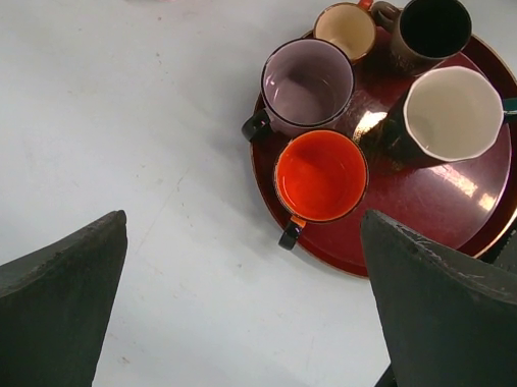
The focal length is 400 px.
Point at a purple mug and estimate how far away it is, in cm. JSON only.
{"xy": [309, 79], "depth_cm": 45.7}
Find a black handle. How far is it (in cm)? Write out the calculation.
Pixel: (257, 127)
Opposite edges: (243, 133), (269, 119)
Size in the image = sqrt((269 - 243)^2 + (133 - 119)^2) = 30 px
Actual size ≈ 2.9 cm
Distance = focal length * actual size / size in the image = 400 * 2.9 / 30 = 38.7 cm
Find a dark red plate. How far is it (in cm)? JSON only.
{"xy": [463, 204], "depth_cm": 43.9}
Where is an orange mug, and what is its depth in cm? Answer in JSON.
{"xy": [320, 169], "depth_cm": 44.9}
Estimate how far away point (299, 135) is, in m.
0.376
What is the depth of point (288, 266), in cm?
45.0
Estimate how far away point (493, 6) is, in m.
0.464
